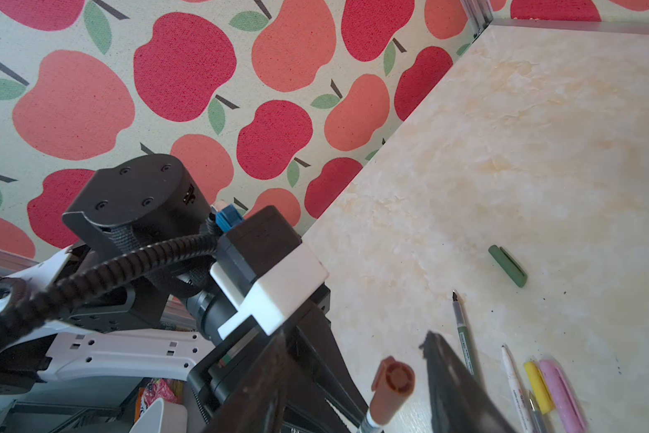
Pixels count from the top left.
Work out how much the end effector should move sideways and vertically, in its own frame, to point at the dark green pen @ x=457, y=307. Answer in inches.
5.5 inches right, 8.3 inches down
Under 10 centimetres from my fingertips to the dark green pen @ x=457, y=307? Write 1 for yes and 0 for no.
0
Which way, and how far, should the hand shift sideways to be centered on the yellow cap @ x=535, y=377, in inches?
7.4 inches right
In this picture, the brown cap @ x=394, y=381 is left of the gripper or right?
Right
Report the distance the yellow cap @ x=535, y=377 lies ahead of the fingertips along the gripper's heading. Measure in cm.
11.1 centimetres
